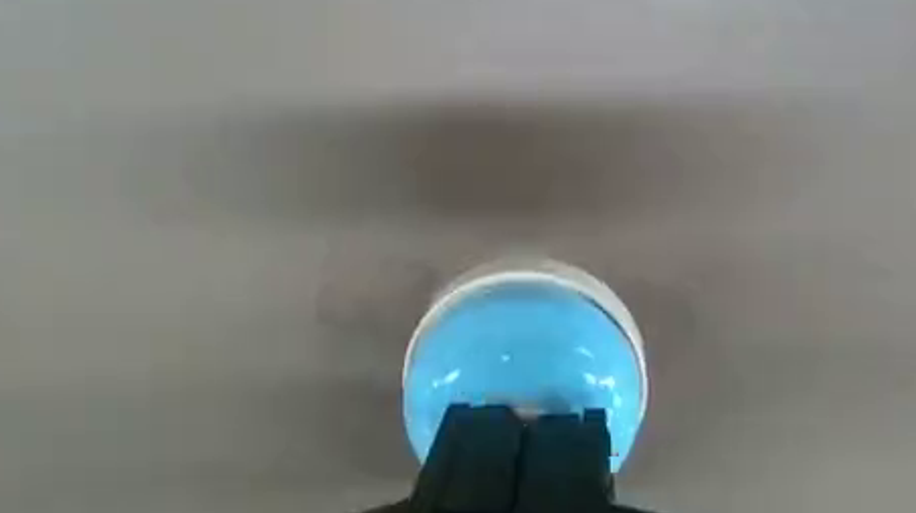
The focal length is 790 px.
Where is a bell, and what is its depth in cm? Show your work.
Pixel: (524, 364)
Opposite edges: (405, 358), (645, 368)
Apparent span = √((645 − 405)² + (368 − 358)²) = 240 px
True span ≈ 5.9 cm
Distance = focal length × true span ÷ apparent span = 790 × 5.9 ÷ 240 = 19.4 cm
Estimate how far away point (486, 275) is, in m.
0.198
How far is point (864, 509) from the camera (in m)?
0.218
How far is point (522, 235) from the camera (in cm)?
20.3
